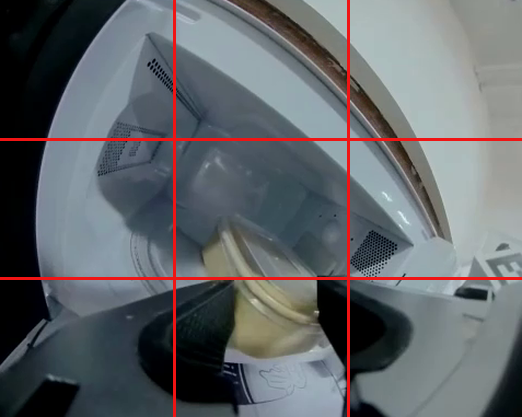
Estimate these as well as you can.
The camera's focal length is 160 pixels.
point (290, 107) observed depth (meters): 0.072
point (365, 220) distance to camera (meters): 0.216
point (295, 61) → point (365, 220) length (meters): 0.226
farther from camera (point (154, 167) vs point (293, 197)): point (293, 197)
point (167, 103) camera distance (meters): 0.131
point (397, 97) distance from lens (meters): 0.399
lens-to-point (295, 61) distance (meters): 0.063
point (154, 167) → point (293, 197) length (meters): 0.290
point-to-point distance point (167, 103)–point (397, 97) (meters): 0.692
